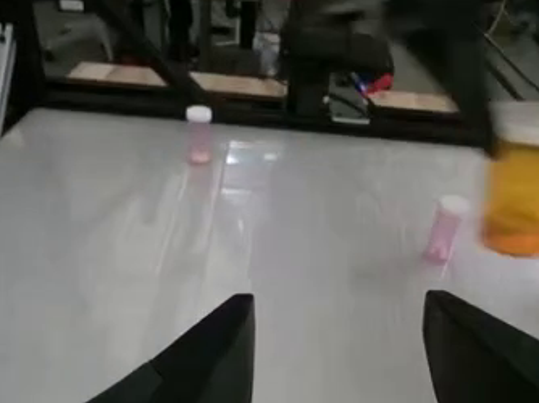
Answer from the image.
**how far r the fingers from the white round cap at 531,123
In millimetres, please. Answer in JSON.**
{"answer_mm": 161}

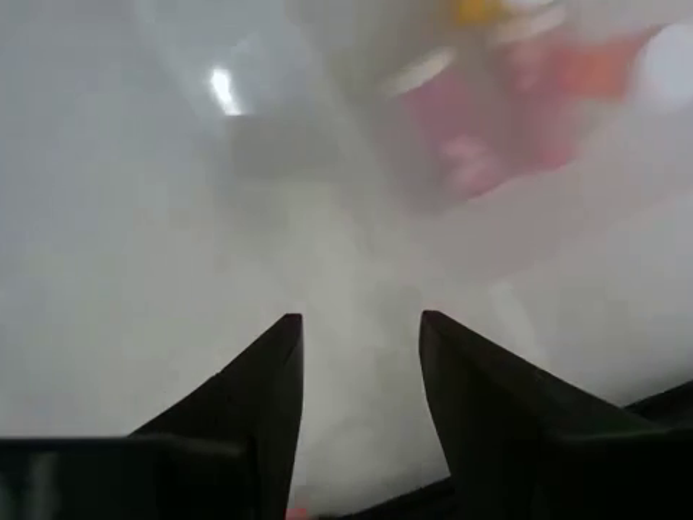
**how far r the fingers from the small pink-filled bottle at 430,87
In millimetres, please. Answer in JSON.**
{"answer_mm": 143}

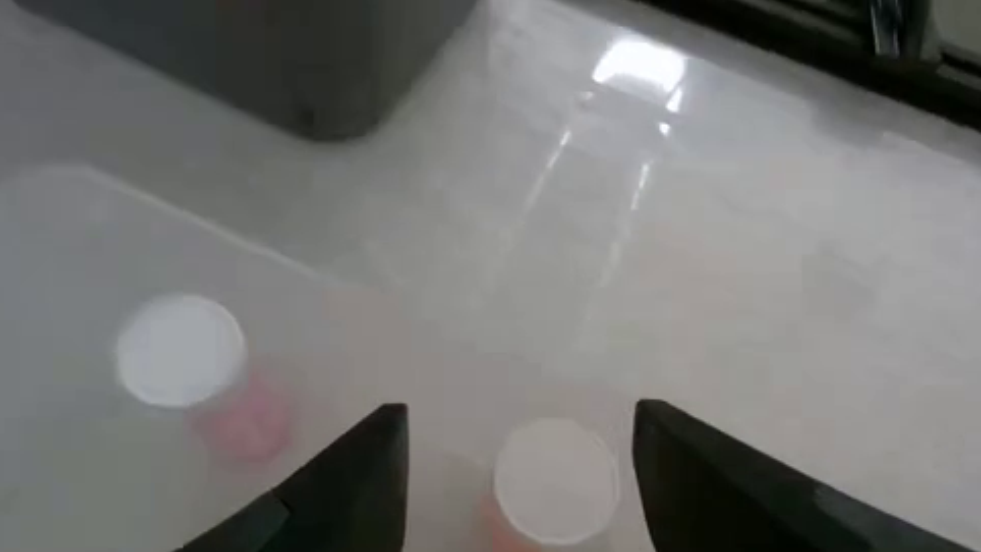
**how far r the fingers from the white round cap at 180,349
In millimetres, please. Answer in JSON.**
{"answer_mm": 85}

